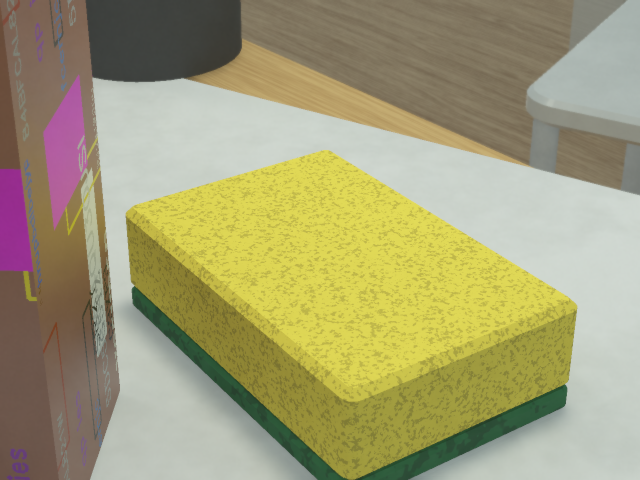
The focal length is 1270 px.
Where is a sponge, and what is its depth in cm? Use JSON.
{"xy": [349, 317], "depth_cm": 28.7}
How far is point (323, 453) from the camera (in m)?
0.277
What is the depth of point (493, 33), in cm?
281.9
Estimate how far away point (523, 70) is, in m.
2.626
